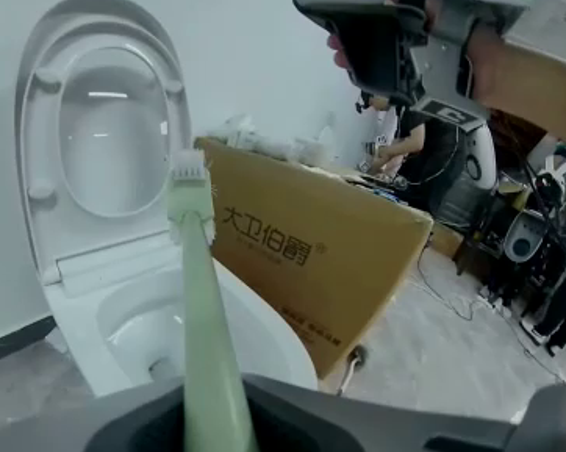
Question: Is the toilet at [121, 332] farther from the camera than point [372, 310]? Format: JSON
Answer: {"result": false}

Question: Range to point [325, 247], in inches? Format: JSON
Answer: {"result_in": 26.9}

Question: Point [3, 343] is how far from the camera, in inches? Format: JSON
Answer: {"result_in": 13.5}

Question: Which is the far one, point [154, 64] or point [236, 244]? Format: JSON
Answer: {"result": "point [236, 244]"}

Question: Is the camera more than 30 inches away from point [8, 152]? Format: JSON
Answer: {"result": false}

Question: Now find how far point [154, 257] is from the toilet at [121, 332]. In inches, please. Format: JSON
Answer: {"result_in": 7.4}

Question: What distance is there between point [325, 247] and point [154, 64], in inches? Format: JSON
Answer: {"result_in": 23.7}

